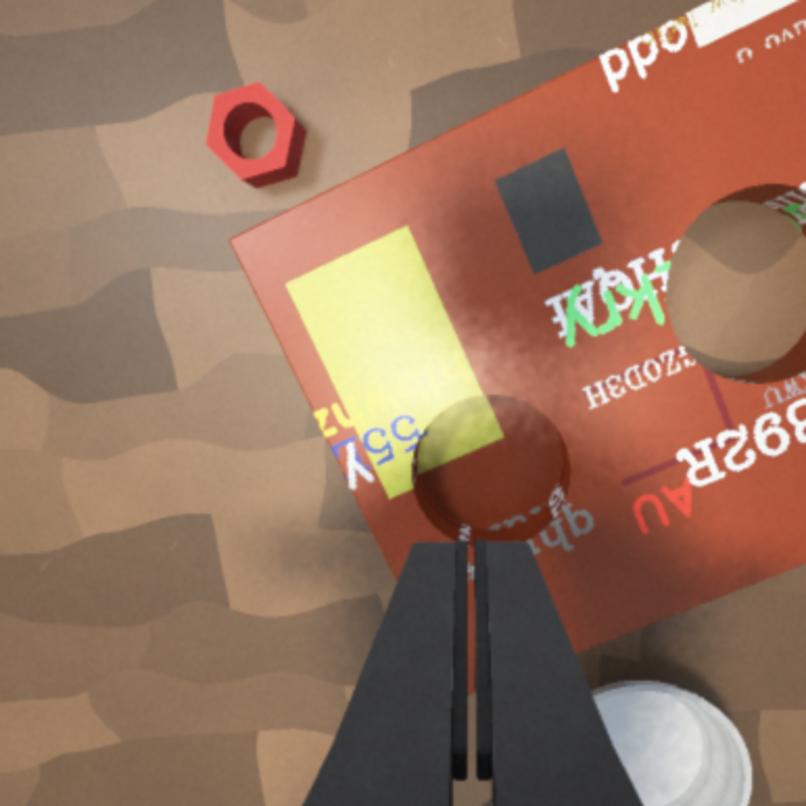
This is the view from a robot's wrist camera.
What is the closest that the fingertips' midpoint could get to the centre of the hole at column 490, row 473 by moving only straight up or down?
0.004 metres
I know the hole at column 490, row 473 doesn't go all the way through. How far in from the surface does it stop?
0.014 metres
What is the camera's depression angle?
79°
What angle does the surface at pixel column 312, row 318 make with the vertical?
90°
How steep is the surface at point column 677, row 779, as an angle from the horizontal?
1°
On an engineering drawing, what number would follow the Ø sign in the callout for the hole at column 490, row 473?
0.038 metres
